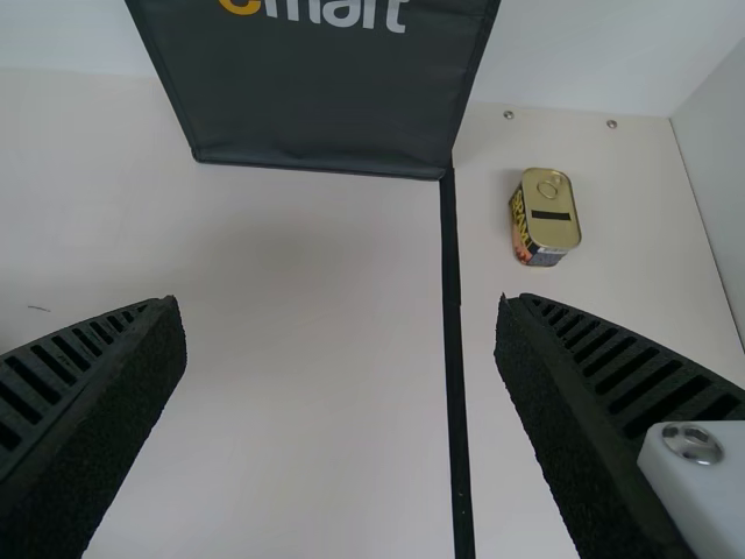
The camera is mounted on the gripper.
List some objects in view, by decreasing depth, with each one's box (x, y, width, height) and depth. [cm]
1. gold rectangular tin can: [510, 168, 72, 99]; 46.9 cm
2. black emart bag: [126, 0, 373, 179]; 42.7 cm

